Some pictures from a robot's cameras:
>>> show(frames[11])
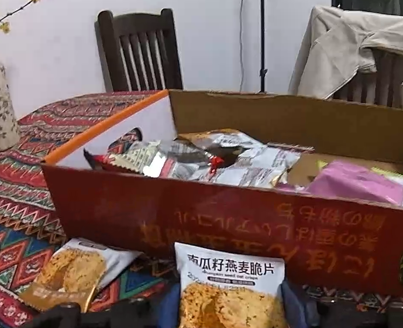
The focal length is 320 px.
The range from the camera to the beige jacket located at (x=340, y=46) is 1.009 metres.
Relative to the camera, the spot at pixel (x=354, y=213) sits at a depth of 0.151 metres.
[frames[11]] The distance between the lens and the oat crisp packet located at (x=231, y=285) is 0.131 metres.
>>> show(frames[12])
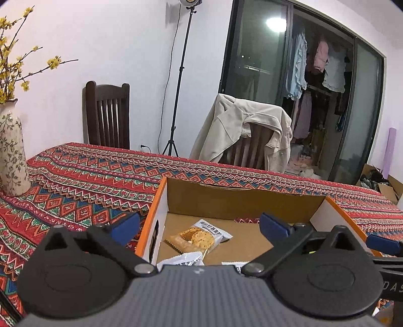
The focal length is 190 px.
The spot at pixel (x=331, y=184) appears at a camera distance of 0.588 metres.
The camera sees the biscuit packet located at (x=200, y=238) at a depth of 0.259 metres.
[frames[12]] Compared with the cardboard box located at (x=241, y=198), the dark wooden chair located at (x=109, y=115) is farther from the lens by 0.493 metres.
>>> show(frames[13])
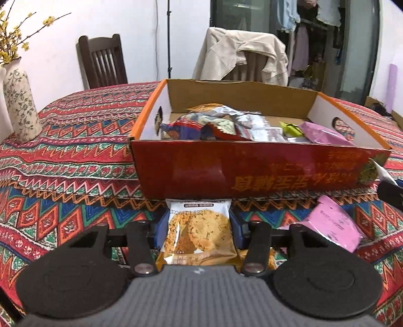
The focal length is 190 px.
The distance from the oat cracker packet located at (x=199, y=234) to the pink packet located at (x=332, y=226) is 0.121 metres.
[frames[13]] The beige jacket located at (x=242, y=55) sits 0.974 metres from the camera.
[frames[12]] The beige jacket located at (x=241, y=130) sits 1.089 metres from the camera.
